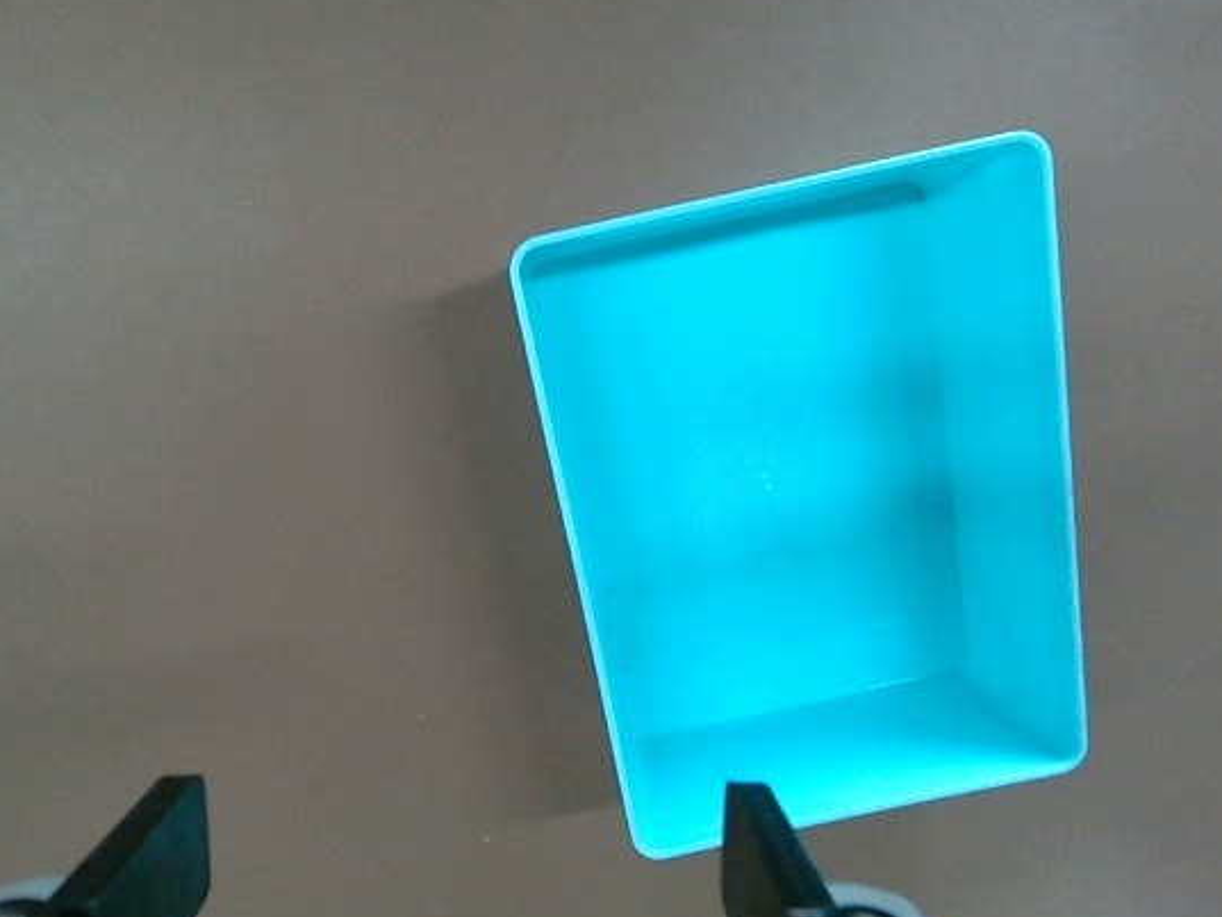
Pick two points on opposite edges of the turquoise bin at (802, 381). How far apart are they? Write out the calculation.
Physical size ~ 25.9 cm
Edges: (571, 552), (1068, 446)
Size in pixels = sqrt((1068 - 571)**2 + (552 - 446)**2) = 508 px
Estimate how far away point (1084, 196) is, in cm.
48.0
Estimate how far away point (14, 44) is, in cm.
44.5
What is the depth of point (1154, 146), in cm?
47.5
